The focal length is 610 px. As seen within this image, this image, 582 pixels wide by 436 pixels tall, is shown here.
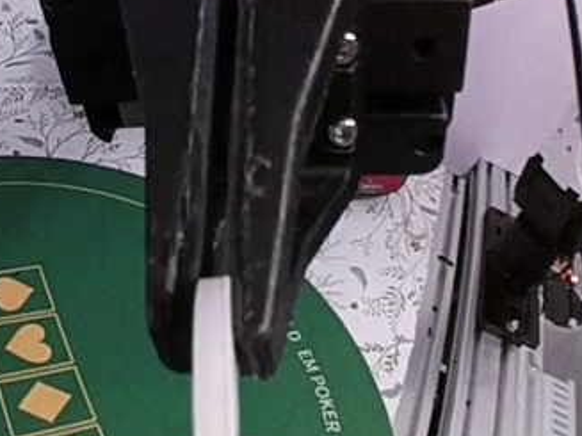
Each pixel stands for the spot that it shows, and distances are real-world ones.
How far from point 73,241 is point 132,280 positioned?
5.8 centimetres

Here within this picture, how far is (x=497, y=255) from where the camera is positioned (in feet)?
2.000

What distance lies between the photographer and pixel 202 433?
2.76 inches

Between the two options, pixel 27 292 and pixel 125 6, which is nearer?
pixel 125 6

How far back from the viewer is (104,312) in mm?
419

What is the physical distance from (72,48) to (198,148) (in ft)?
0.199

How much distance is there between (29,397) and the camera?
349mm

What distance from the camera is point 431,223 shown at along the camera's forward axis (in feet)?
2.113

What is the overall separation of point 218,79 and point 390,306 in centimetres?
45.3

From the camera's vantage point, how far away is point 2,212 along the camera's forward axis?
44.7 centimetres

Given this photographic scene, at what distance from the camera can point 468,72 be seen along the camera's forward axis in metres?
0.726

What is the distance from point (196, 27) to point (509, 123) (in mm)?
728

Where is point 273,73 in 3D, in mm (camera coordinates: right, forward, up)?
(-3, 93, 22)

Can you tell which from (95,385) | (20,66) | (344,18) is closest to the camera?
(344,18)

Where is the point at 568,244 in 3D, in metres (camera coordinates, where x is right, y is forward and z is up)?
(0.266, 0.542, -0.029)

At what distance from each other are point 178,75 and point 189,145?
0.013 m

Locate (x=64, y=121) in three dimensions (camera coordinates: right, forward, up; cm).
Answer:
(-22.1, 55.9, 9.3)

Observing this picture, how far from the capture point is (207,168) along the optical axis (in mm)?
91

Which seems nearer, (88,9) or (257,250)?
(257,250)

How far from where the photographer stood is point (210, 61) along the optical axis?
97mm

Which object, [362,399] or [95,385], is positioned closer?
[95,385]

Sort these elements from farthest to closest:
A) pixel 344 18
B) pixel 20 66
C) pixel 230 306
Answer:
pixel 20 66, pixel 344 18, pixel 230 306

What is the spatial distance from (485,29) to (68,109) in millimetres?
493
